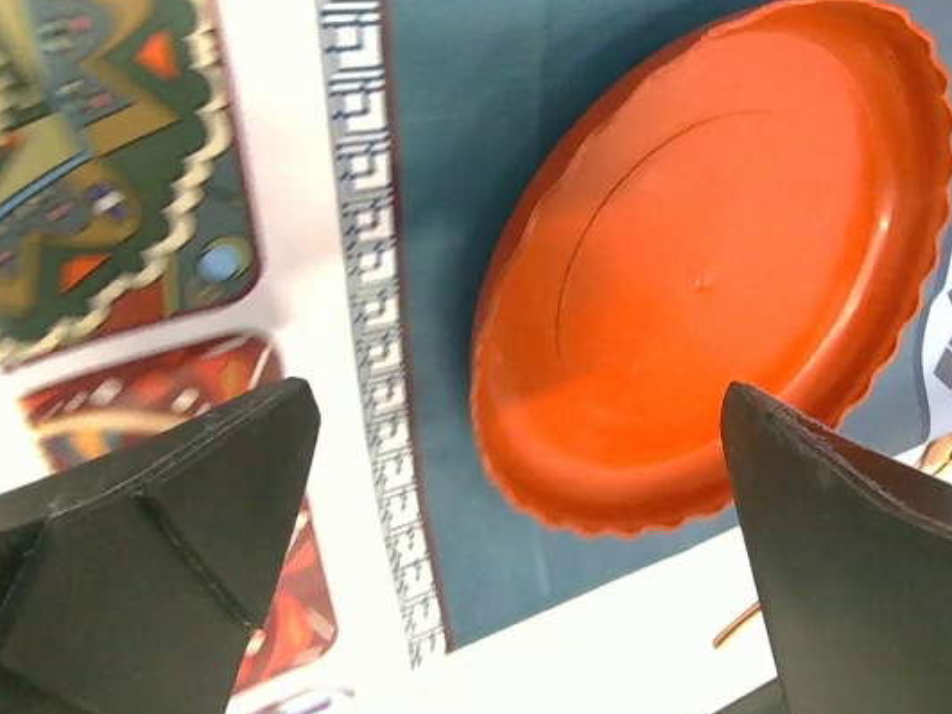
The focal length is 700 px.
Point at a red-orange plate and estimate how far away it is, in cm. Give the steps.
Position in the image: (734, 223)
Opposite edges: (497, 482), (932, 47)
Size in the image = √((932 - 497)² + (482 - 47)²) = 615 px
Real size ≈ 17.0 cm
Depth = focal length × real size / size in the image = 700 × 17.0 / 615 = 19.3 cm
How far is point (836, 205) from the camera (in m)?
0.232
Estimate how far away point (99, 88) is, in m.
0.122
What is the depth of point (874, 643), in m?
0.082
